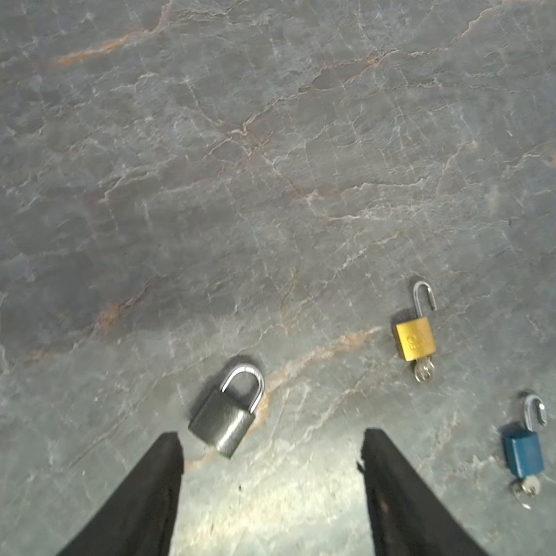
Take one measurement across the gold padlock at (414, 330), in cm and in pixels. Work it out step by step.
True size ~ 2.8 cm
Opposite edges: (393, 330), (431, 331)
Size in pixels = sqrt((431 - 393)**2 + (331 - 330)**2) = 38 px
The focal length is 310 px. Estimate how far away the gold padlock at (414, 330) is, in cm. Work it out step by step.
Depth = focal length * true size / size in pixels = 310 * 2.8 / 38 = 22.8 cm
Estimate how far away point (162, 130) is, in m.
0.221
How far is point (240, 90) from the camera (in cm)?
23.4
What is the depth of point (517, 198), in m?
0.262
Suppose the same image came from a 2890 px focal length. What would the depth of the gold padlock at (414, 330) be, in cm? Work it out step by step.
Depth = focal length * true size / size in pixels = 2890 * 2.8 / 38 = 212.9 cm
